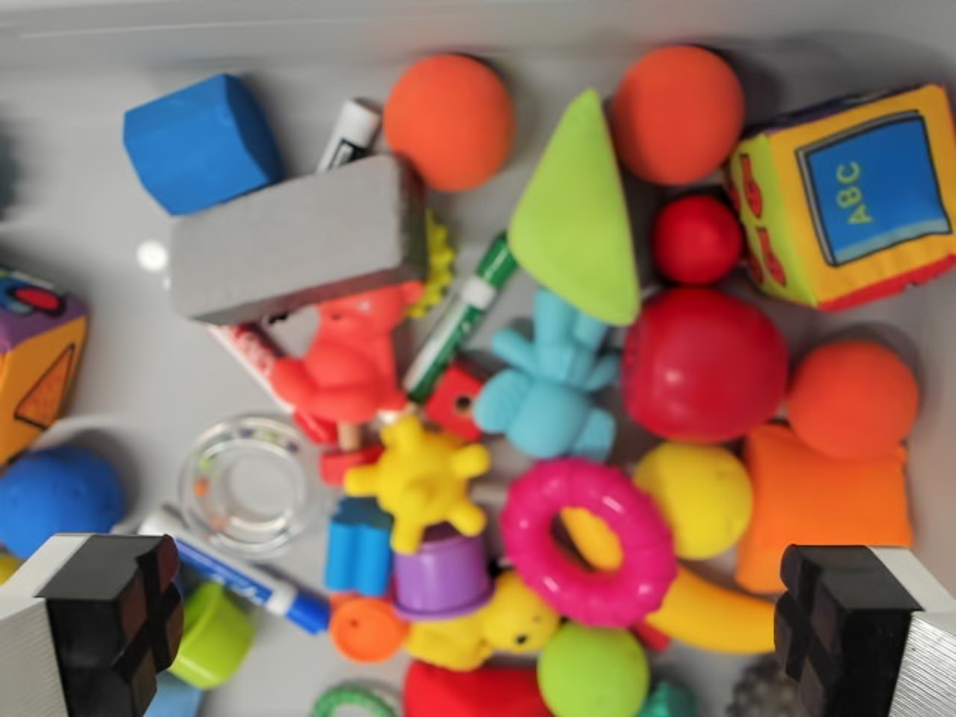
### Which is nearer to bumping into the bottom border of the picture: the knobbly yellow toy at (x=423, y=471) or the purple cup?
the purple cup

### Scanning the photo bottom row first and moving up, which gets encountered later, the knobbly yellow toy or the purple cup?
the knobbly yellow toy

